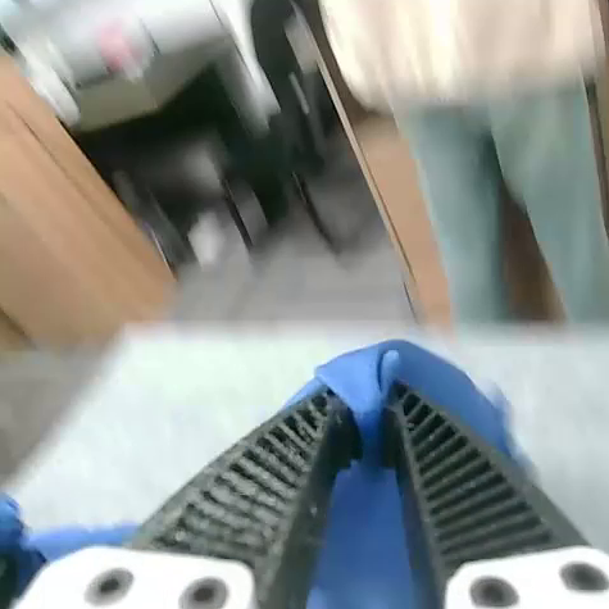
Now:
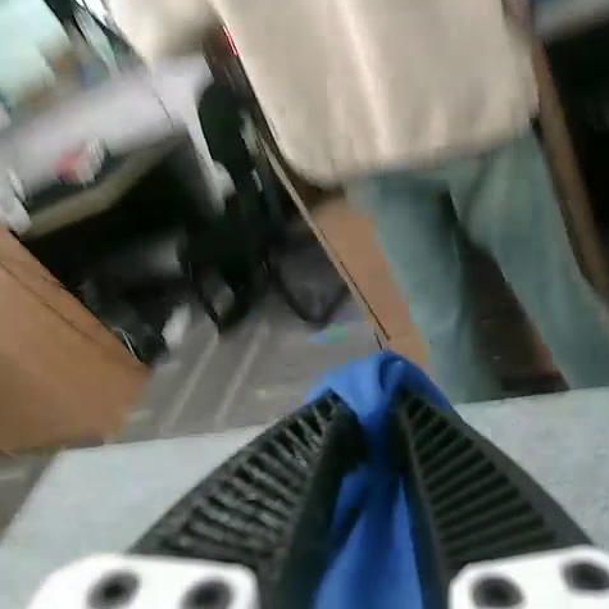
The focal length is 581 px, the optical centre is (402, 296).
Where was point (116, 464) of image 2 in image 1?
[179, 342]
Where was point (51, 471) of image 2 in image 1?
[119, 341]
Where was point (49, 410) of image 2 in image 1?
[82, 299]
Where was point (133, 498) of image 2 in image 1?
[196, 370]
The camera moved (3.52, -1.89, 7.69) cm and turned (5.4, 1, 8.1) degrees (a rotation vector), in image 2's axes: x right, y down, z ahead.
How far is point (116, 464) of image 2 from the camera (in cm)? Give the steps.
Same point in image 1: (179, 342)
Lens distortion: small
Corrected for the turn = (179, 342) rotated by (-5.4, -1, -8.1) degrees = (177, 431)
Parallax in x = 177 - 116 = 61 px
Pixels from centre = 177 - 402 = -225 px
Depth = (focal length · move right - pixels from centre · move ahead) / parallax = (581 · 3.52 - (-225) · 7.69) / 61 = (2045.12 - (-1730.25)) / 61 = 3775.37 / 61 = 61.9 cm
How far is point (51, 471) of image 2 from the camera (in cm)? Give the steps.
Same point in image 1: (119, 341)
Lens distortion: small
Corrected for the turn = (119, 341) rotated by (-5.4, -1, -8.1) degrees = (115, 438)
Parallax in x = 115 - 51 = 64 px
Pixels from centre = 115 - 402 = -287 px
Depth = (focal length · move right - pixels from centre · move ahead) / parallax = (581 · 3.52 - (-287) · 7.69) / 64 = (2045.12 - (-2207.03)) / 64 = 4252.15 / 64 = 66.4 cm
